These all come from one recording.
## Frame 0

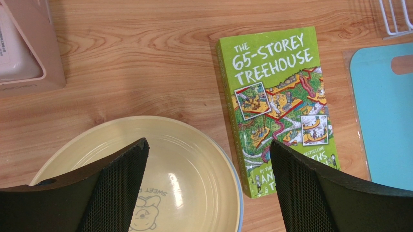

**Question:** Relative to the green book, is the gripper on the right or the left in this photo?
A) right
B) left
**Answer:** B)

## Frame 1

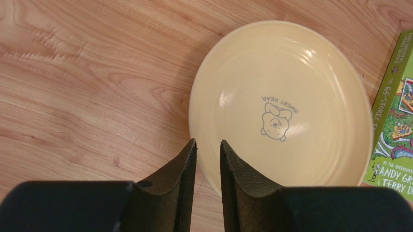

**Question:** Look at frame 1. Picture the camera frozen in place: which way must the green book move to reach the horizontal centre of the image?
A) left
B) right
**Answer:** A)

